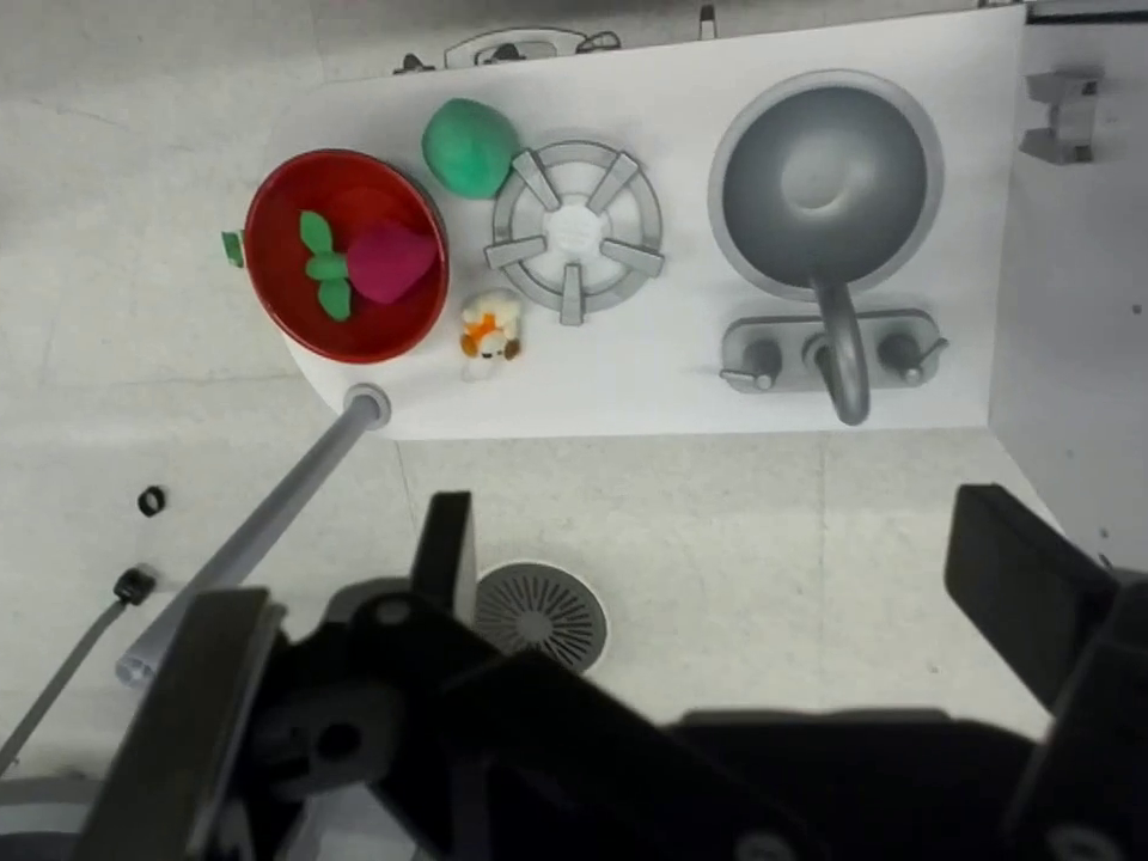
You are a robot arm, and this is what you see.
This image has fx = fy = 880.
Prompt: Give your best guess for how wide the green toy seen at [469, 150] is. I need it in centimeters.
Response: Close to 6.7 cm.

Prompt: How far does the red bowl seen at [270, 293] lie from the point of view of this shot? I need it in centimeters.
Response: Roughly 67.9 cm.

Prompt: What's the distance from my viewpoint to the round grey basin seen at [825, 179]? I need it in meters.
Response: Approximately 0.638 m.

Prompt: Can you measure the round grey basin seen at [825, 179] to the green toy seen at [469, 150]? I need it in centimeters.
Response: The distance is about 25.8 cm.

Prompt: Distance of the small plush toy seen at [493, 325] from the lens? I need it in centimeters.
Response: It's 69.9 cm away.

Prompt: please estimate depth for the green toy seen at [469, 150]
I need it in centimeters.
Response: Depth: 62.1 cm.

